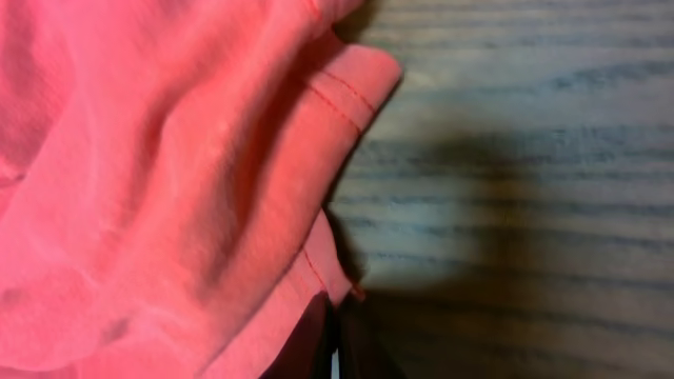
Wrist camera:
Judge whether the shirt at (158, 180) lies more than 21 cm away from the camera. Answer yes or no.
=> No
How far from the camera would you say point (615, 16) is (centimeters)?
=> 7.5
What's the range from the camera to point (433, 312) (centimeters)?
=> 9.0
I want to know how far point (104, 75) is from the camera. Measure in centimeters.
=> 11.9
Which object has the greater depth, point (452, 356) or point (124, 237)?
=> point (124, 237)
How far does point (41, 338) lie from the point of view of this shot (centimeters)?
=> 14.0
